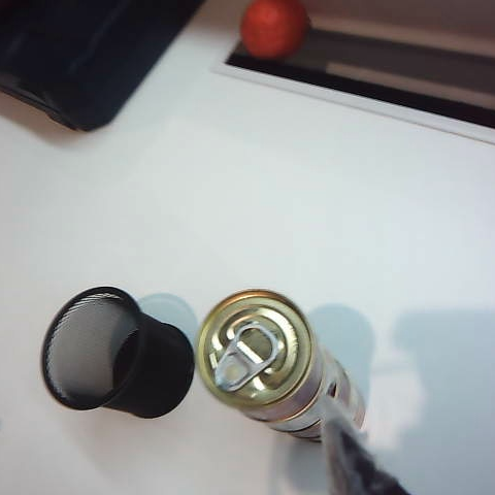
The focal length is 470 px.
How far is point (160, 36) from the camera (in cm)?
59.8
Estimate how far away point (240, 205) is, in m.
0.468
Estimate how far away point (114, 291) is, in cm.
36.6
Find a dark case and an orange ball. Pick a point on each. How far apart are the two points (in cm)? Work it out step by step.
Dark case: at (72, 59), depth ≈ 55.1 cm
Orange ball: at (274, 25), depth ≈ 49.8 cm
Difference in the image plane ≈ 22.7 cm
Depth difference = 55.1 - 49.8 = 5.3 cm
Total distance = √(difference in the image plane² + depth difference²) = √(22.7² + 5.3²) = 23.3 cm
